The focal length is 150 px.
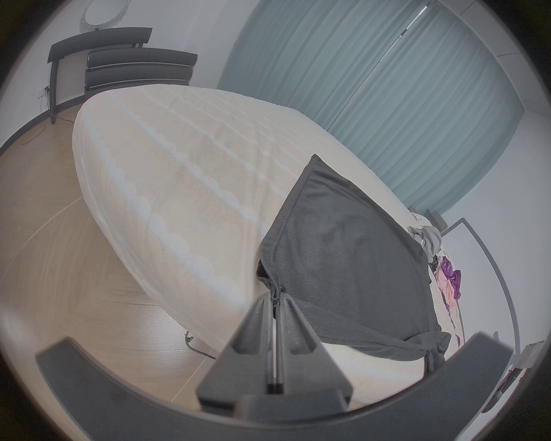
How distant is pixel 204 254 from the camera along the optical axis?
0.119 meters

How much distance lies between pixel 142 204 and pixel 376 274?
1.071 ft

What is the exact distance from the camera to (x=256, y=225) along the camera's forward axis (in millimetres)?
161

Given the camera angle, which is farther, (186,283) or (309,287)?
(309,287)

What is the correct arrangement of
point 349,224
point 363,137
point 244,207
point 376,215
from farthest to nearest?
point 363,137, point 376,215, point 349,224, point 244,207

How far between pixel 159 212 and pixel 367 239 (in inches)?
12.57

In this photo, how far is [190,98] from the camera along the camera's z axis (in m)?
0.290

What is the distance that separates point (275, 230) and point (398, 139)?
1772 mm

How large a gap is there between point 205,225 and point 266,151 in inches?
8.33

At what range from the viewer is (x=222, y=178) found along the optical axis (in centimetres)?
17.7

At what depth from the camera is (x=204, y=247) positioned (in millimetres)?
122

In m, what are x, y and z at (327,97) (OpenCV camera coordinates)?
(0.539, -1.267, 1.205)

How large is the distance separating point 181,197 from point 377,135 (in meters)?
1.768

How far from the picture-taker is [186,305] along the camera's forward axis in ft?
0.393

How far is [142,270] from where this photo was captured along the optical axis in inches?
5.54

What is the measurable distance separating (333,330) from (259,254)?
0.355ft

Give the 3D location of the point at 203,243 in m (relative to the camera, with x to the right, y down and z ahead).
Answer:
(-0.063, 0.020, 0.124)

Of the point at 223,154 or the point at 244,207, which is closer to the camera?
the point at 244,207

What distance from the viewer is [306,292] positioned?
13.4cm

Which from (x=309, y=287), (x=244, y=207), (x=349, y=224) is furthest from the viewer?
(x=349, y=224)

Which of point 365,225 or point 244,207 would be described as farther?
point 365,225

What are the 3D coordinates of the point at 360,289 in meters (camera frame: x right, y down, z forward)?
(0.113, 0.092, 0.171)

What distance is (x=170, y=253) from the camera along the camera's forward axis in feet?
0.363
